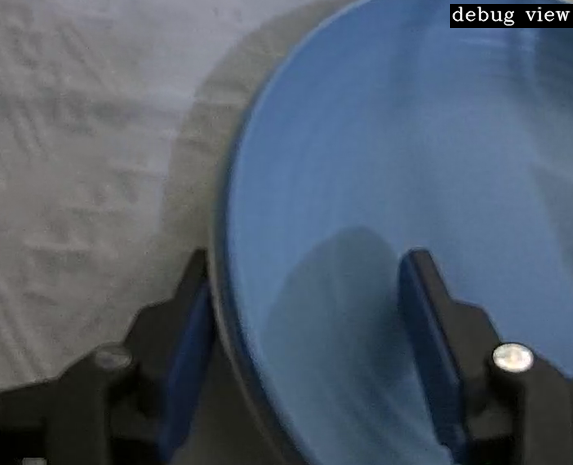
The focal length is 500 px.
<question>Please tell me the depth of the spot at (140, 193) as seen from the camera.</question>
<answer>The spot at (140, 193) lies at roughly 5.5 inches from the camera.</answer>
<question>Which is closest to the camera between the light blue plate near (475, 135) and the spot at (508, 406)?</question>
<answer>In this photo, of the light blue plate near (475, 135) and the spot at (508, 406), the one closer to the camera is the spot at (508, 406).</answer>
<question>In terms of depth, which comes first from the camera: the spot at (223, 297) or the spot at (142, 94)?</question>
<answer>Of the spot at (223, 297) and the spot at (142, 94), the lower depth value goes to the spot at (223, 297).</answer>
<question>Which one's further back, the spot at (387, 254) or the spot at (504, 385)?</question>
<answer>Ranking the spot at (387, 254) and the spot at (504, 385) by depth, the farther comes out as the spot at (387, 254).</answer>
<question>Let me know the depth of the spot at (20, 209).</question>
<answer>Along the camera's viewing axis, the spot at (20, 209) is 5.0 inches out.</answer>
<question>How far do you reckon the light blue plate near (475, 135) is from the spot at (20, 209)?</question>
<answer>From the light blue plate near (475, 135) to the spot at (20, 209) it is 5.9 inches.</answer>
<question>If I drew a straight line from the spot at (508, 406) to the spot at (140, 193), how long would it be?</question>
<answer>From the spot at (508, 406) to the spot at (140, 193) it is 4.3 inches.</answer>
